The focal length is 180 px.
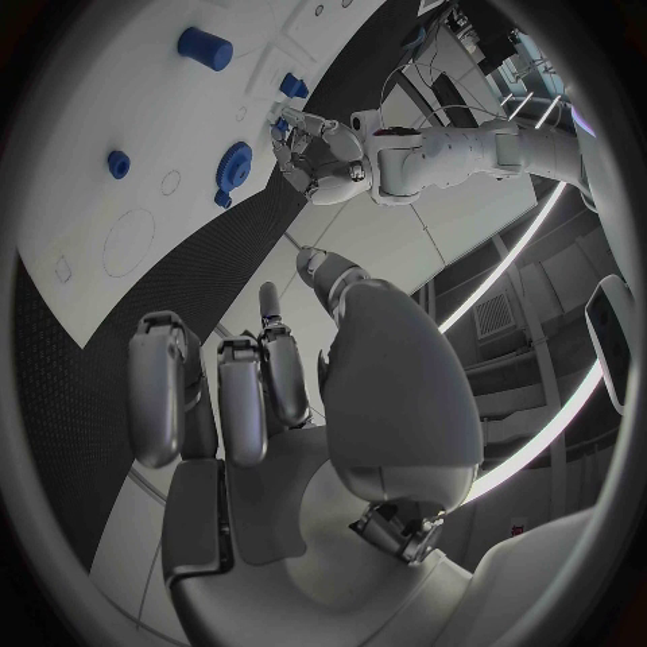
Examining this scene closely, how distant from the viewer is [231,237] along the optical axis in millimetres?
390

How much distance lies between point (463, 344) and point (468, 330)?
0.601ft

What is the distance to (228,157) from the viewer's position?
0.178 m

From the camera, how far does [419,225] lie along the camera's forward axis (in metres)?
1.210

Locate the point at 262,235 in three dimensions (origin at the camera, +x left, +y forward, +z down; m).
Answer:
(0.212, 0.634, -0.259)

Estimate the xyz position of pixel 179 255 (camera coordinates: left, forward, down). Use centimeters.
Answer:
(21.7, 22.9, -8.3)

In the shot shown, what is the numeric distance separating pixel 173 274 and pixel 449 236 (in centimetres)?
168.6

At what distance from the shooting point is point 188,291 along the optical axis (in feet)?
1.094

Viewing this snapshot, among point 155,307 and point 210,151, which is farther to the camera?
point 155,307

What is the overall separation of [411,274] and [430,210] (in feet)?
1.478

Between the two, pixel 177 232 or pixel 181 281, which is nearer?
pixel 177 232

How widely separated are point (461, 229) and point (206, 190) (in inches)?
66.01

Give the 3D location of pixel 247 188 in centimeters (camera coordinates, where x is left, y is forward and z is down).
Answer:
(13.6, 29.6, -20.4)

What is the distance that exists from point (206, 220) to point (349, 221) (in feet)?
3.904

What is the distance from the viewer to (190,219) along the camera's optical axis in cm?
19.9

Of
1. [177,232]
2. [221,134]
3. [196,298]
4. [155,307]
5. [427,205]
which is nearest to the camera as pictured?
[221,134]

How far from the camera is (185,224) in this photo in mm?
194

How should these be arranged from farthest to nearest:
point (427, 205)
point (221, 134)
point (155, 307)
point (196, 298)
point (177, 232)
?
point (427, 205)
point (196, 298)
point (155, 307)
point (177, 232)
point (221, 134)

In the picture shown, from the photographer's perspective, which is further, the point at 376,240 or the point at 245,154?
the point at 376,240

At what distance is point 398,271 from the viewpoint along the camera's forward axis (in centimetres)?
141.5

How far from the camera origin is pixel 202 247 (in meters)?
0.288

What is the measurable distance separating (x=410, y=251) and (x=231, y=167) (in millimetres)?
1445

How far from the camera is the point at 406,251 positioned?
4.344ft
